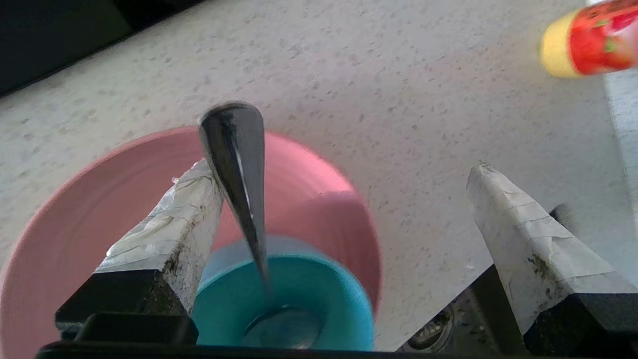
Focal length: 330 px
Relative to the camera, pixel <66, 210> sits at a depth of 6 inches.
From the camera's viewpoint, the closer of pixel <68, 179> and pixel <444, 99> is pixel <68, 179>.
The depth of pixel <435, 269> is 11 inches.
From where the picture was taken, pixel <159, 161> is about 7 inches away.
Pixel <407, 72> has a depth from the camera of 9 inches.
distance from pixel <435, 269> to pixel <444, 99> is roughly 6 inches
